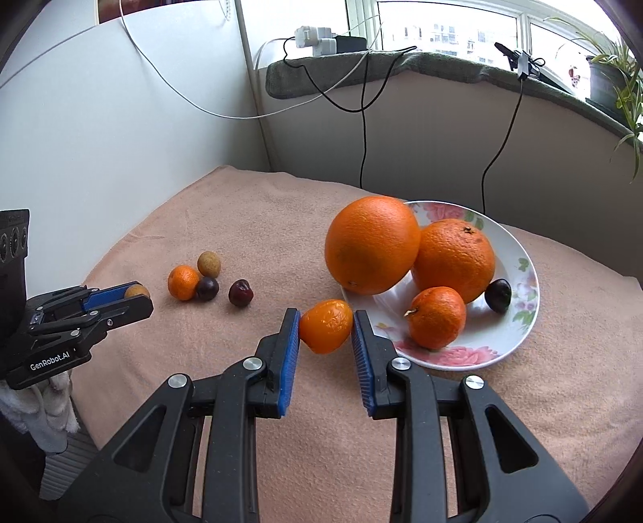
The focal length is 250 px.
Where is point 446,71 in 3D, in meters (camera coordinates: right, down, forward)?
(0.188, -0.278, 0.265)

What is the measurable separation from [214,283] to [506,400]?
0.278 metres

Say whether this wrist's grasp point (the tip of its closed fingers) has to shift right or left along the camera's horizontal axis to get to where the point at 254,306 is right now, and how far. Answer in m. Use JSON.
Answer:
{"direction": "left", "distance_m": 0.064}

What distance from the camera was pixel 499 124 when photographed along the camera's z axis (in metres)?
0.271

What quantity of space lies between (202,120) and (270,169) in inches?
9.55

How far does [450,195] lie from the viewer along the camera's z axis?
1.298 feet

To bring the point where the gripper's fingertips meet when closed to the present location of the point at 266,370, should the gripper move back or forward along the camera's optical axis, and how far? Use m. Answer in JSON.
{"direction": "back", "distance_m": 0.051}

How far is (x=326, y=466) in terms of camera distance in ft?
0.374

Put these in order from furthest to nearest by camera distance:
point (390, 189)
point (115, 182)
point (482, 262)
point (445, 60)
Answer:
point (390, 189)
point (115, 182)
point (445, 60)
point (482, 262)

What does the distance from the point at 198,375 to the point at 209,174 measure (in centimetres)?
40.5

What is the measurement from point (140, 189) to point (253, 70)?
13.84 inches

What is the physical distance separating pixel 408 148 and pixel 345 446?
1.388 ft

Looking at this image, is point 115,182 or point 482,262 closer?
point 482,262

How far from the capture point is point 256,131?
0.524m

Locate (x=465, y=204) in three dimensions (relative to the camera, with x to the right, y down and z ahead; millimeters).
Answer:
(258, -90, 389)

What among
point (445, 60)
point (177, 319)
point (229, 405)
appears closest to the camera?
point (229, 405)

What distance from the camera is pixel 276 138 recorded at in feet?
1.744

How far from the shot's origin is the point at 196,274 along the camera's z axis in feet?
0.766

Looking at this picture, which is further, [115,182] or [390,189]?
[390,189]

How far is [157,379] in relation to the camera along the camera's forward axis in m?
0.163

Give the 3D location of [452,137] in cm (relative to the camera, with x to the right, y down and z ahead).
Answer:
(21.0, -18.9, 32.9)

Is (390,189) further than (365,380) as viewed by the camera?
Yes

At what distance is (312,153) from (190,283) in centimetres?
39.1

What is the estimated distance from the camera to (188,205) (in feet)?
1.227

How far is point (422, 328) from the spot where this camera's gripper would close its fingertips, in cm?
6.1

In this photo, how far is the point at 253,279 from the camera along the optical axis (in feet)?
0.790

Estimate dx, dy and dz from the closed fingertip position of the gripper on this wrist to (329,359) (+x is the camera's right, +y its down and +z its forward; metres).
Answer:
(0.004, 0.043, 0.045)
